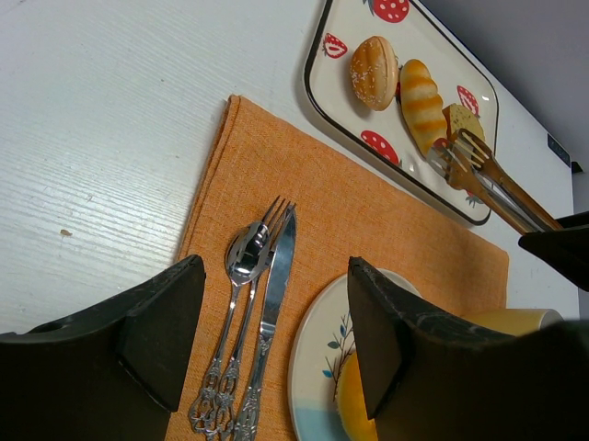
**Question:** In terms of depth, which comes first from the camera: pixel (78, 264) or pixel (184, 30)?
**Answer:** Pixel (78, 264).

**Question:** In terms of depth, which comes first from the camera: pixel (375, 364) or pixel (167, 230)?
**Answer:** Pixel (375, 364).

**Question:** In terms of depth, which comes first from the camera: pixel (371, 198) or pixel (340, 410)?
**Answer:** Pixel (340, 410).

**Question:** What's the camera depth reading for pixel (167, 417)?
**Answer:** 4.2 inches.

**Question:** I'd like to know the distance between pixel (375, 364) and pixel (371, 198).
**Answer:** 12.1 inches.

